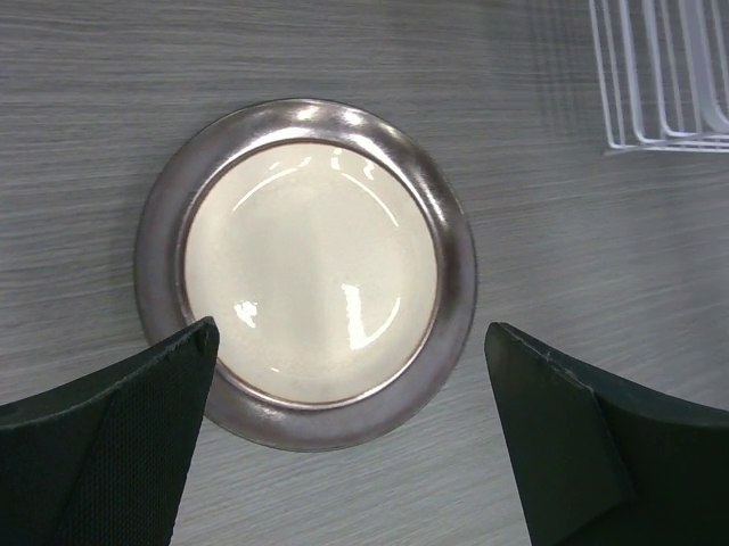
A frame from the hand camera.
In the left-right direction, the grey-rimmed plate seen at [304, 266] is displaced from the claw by 1.4 inches left.
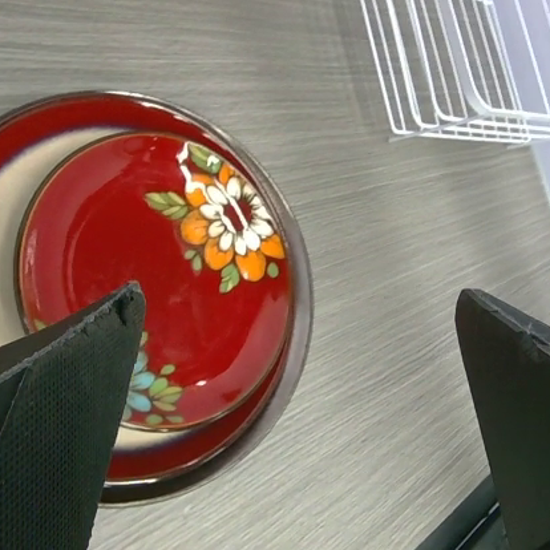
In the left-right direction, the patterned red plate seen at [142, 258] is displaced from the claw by 3.5 inches left.
